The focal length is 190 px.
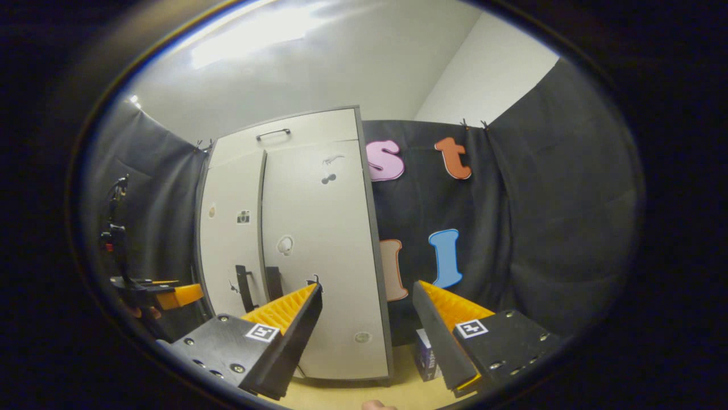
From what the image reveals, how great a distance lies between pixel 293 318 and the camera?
3.45 inches

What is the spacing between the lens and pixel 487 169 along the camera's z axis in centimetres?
92.5

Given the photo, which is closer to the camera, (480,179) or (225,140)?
(225,140)

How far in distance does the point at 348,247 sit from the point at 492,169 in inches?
41.44

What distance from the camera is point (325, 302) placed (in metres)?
0.371

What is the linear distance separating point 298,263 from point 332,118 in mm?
503

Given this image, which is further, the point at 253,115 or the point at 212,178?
the point at 253,115

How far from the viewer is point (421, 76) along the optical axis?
4.917 feet

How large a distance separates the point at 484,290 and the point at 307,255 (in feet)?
3.188

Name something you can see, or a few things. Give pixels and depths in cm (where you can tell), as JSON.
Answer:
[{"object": "book", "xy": [425, 356]}, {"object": "cabinet", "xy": [296, 239], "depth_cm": 41.2}]

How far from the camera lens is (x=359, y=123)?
515mm

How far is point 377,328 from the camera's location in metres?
0.355

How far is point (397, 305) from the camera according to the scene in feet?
2.413

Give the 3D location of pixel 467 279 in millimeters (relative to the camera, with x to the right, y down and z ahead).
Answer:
(540, 421, 789)

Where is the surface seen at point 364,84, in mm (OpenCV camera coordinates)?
(-3, -1592, 1615)

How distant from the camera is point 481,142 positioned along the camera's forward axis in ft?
3.240

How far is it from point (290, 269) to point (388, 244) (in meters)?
0.503

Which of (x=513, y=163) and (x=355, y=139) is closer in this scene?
(x=355, y=139)
